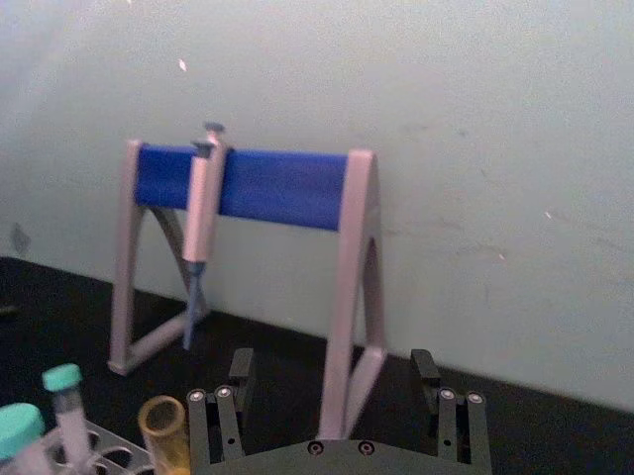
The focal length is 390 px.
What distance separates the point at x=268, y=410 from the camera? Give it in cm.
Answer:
41.5 cm
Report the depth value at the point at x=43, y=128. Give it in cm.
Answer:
65.5 cm
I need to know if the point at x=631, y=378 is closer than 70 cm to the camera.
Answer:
yes
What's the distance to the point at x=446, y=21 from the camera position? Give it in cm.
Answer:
37.2 cm
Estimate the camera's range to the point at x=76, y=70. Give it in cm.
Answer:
58.4 cm
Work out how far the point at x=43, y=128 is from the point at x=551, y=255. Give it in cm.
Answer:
77.7 cm
